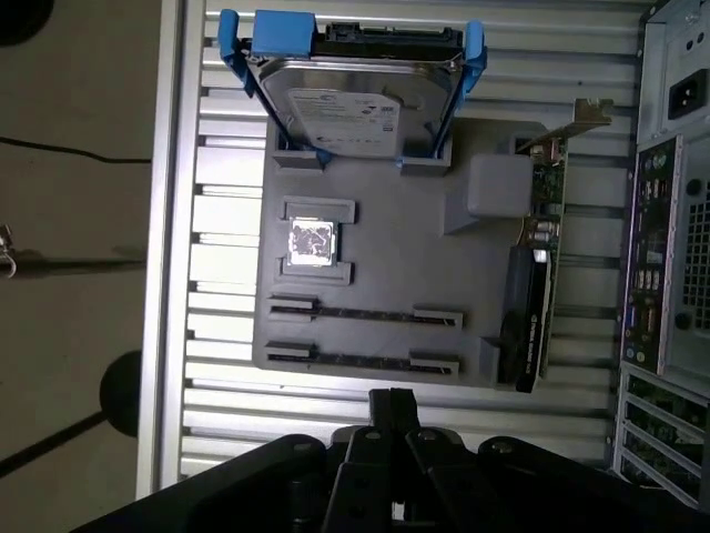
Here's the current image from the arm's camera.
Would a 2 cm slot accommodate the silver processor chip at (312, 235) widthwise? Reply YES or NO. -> NO.
